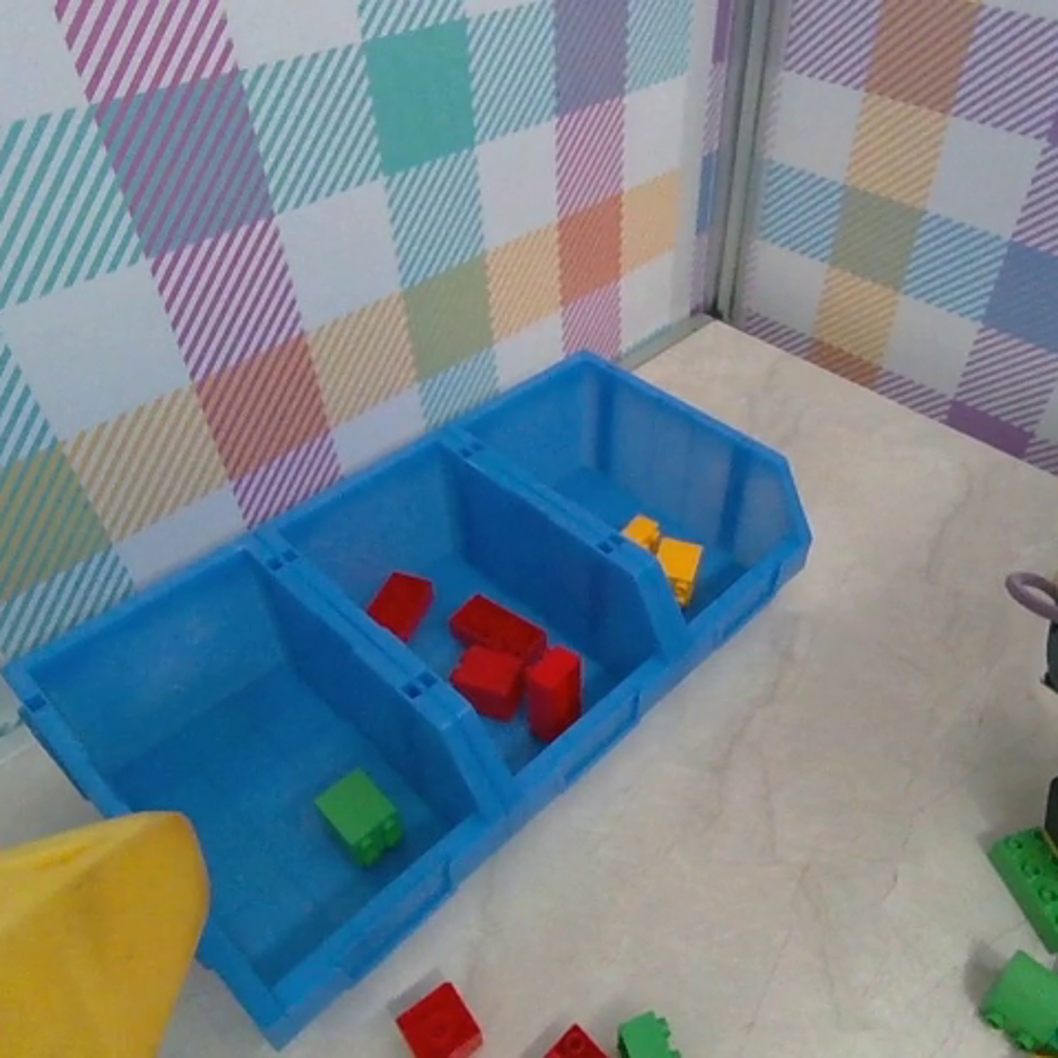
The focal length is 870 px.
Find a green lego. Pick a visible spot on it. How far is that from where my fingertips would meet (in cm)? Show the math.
Where the fingertips would meet: pixel (634, 859), depth ≈ 9.3 cm
Green lego: pixel (362, 816), depth ≈ 49.6 cm
Ahead = object depth − fingertip depth = 49.6 − 9.3 = 40.3 cm
Right of the fingertips ≈ -15.3 cm
Down from the fingertips ≈ 12.9 cm
Total distance = √(ahead² + right² + down²) = √(40.3² + (-15.3)² + 12.9²) = 45.0 cm
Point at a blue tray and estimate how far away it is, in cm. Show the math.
Location: (245, 682)
Edge pixels: (331, 492), (555, 793)
Span in the image = √((555 − 331)² + (793 − 492)²) = 375 px
Actual span ≈ 24.7 cm
Depth = focal length × actual span / span in the image = 870 × 24.7 / 375 = 57.3 cm
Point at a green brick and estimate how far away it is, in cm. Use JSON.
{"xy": [1028, 1001], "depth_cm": 44.5}
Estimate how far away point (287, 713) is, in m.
0.577
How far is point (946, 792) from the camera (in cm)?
55.9
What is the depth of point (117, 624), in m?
0.493
